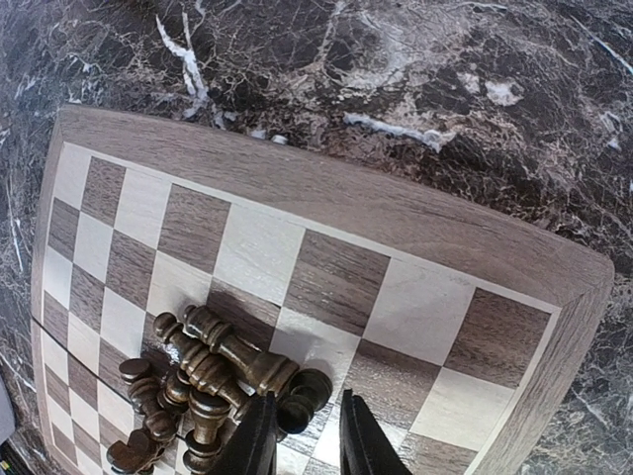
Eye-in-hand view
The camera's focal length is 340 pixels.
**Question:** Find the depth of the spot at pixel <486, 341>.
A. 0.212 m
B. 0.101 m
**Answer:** B.

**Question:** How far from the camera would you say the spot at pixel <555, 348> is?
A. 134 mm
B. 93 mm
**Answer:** B.

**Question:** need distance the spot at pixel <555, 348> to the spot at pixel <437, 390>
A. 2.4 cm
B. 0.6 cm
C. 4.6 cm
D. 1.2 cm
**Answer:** C.

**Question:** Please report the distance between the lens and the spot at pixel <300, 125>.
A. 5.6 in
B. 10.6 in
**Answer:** A.

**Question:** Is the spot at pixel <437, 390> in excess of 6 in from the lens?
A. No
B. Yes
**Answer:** A.

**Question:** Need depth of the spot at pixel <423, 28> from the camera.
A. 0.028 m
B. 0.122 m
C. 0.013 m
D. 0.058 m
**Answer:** B.

